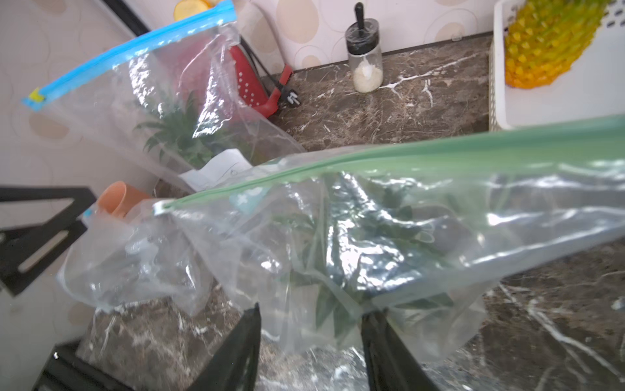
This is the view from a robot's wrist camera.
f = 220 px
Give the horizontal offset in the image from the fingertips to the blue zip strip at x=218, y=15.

88 millimeters to the left, more or less.

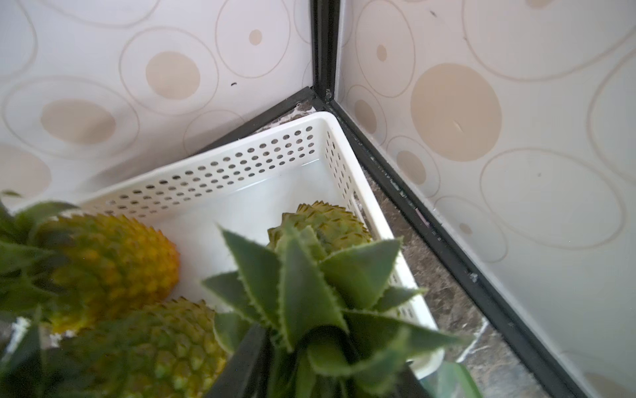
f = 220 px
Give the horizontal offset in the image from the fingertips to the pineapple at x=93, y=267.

179 millimeters to the left, more or less.

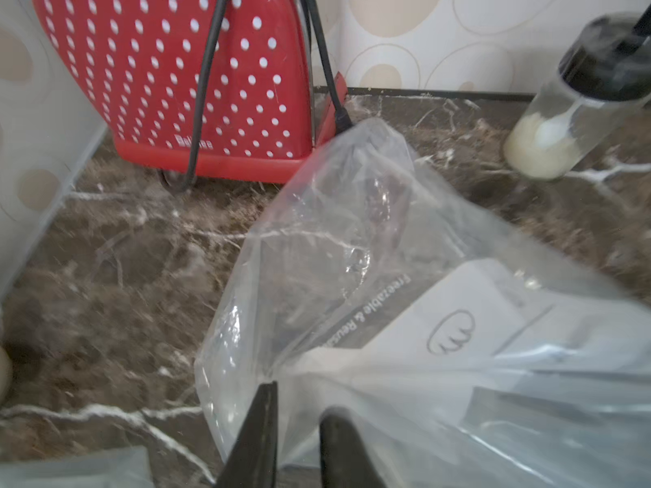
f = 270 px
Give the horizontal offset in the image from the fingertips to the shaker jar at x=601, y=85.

222 millimeters to the right, more or less.

